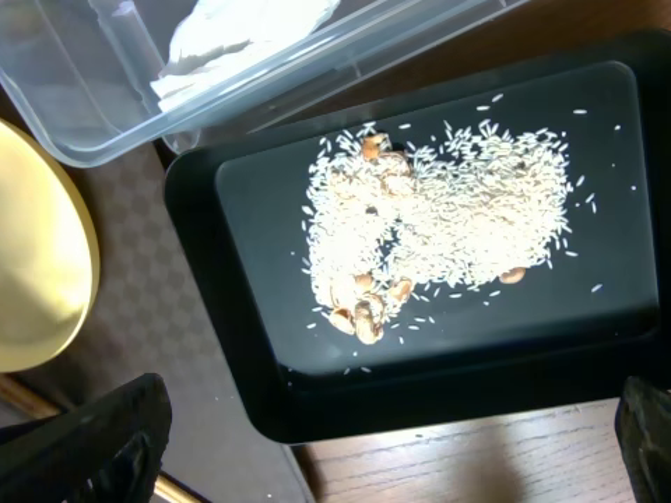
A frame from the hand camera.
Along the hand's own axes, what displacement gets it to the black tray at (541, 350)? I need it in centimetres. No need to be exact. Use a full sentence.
In the end effector's own frame, reaching the black tray at (541, 350) takes a move of 10 centimetres right, 11 centimetres down and 17 centimetres forward.
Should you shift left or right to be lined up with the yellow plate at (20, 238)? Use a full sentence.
The lateral correction needed for the yellow plate at (20, 238) is to the left.
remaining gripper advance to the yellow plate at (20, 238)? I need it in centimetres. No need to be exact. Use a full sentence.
The forward offset of the yellow plate at (20, 238) from the gripper's fingertips along the gripper's pointing direction is 21 centimetres.
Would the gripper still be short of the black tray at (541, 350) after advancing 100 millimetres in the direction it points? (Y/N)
Y
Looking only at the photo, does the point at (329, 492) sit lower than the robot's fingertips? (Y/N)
Y.
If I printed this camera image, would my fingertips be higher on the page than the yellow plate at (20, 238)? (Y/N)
N.
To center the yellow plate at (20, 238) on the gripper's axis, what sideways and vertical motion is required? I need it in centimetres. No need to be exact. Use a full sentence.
The alignment correction needed for the yellow plate at (20, 238) in the tool frame is 25 centimetres left and 5 centimetres down.
